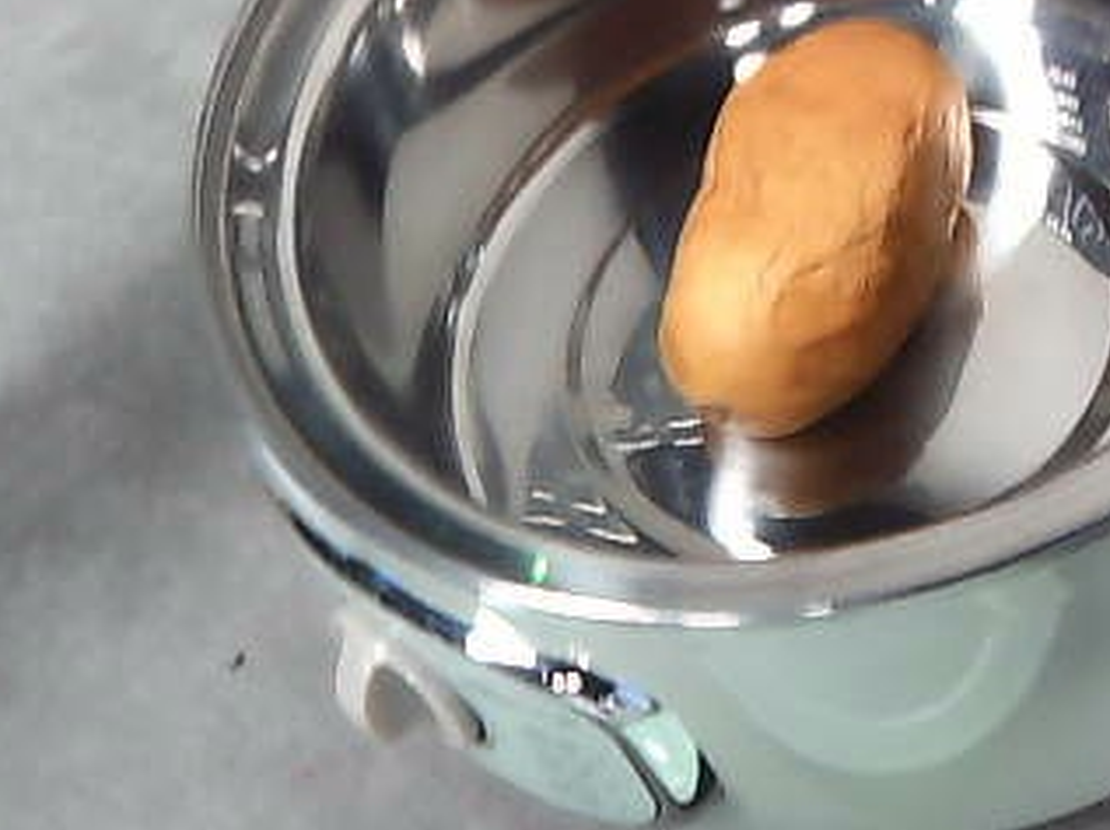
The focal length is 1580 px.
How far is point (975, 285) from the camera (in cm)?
37.8
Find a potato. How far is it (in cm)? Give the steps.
Location: (814, 250)
Edges: (758, 436), (885, 24)
Size in pixels = √((885 - 758)² + (436 - 24)²) = 431 px
True size ≈ 8.9 cm
Depth = focal length · true size / size in pixels = 1580 · 8.9 / 431 = 32.6 cm
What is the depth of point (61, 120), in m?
0.558
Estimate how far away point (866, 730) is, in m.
0.280
